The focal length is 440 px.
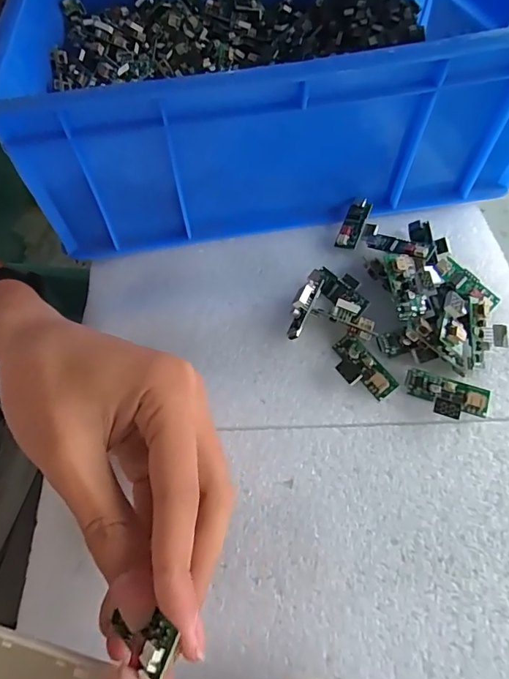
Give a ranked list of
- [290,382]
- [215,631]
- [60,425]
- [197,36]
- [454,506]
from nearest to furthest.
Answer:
1. [60,425]
2. [215,631]
3. [454,506]
4. [290,382]
5. [197,36]

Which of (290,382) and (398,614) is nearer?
(398,614)

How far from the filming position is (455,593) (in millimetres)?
214

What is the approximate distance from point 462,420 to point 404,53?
18.4 centimetres

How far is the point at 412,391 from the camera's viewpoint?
250 mm

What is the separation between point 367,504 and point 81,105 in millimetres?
234

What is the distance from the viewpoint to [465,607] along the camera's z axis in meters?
0.21

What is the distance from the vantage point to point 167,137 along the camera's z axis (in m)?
0.22

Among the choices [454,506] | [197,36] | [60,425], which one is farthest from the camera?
[197,36]

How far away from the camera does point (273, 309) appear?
272 mm

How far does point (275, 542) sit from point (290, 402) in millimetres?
65

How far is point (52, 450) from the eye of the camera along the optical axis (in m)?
0.17

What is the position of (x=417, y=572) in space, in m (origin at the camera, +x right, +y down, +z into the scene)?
(0.068, 0.096, 0.217)

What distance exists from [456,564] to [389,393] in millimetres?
76

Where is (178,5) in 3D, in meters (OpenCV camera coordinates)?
(-0.068, -0.300, 0.342)

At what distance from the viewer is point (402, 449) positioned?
0.24m

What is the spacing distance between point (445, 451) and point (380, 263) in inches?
4.39

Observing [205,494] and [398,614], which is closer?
[205,494]

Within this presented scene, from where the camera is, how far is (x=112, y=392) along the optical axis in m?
0.18

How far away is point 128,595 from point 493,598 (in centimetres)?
15.1

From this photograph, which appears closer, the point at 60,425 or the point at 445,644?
the point at 60,425

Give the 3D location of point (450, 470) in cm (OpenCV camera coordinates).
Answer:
(9.2, 5.8, 23.3)

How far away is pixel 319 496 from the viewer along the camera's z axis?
0.23 metres
